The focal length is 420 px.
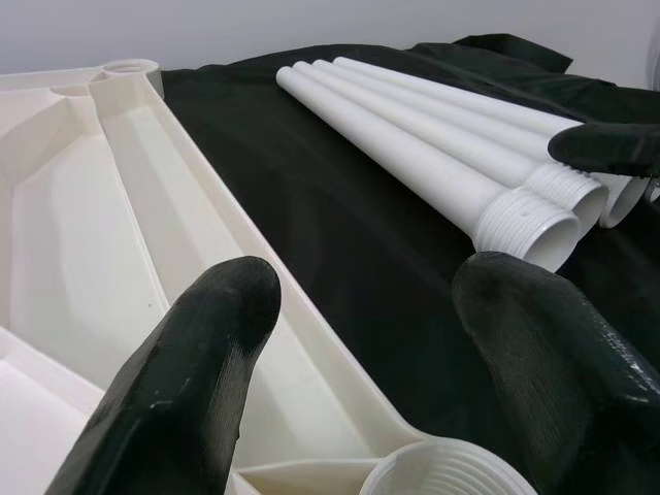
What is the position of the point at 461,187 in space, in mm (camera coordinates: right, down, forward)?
(81, -38, 272)

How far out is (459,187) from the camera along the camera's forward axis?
274 millimetres

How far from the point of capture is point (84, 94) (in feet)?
1.267

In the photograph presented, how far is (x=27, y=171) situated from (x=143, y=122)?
0.376ft

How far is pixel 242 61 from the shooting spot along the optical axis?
58.0cm

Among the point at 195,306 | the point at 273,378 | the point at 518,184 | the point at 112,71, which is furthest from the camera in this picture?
the point at 112,71

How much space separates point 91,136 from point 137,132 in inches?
1.80

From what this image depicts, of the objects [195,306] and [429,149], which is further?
[429,149]

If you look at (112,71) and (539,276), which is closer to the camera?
(539,276)

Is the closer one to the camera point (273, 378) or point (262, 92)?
point (273, 378)

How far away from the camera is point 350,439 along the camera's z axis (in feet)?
0.567

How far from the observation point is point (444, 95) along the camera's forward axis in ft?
1.284

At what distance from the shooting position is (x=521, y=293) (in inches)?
3.02

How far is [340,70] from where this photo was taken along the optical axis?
1.647 ft

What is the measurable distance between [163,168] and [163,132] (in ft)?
0.237

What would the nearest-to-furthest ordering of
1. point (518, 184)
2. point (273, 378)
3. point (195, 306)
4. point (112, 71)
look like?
point (195, 306) < point (273, 378) < point (518, 184) < point (112, 71)

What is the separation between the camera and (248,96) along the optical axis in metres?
0.507

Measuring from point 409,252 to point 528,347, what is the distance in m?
0.215

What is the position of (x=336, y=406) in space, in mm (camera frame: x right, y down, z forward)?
(0, 72, 186)

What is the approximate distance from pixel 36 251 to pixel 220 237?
0.397ft

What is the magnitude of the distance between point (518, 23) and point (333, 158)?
653 mm

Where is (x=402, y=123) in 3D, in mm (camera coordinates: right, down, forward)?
(58, -106, 364)

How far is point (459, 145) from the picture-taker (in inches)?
12.12
